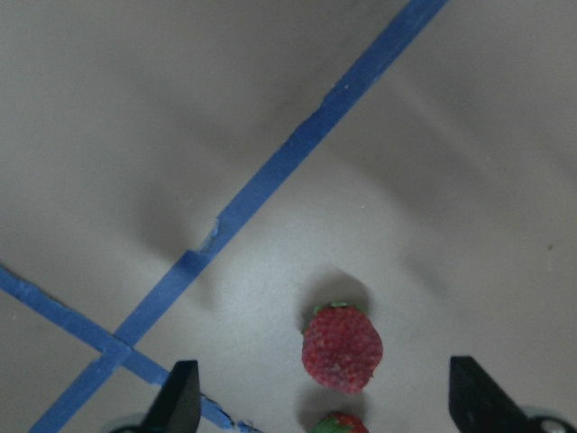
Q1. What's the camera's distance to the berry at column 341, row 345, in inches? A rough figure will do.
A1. 6

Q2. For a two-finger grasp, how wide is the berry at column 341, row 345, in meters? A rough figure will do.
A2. 0.03

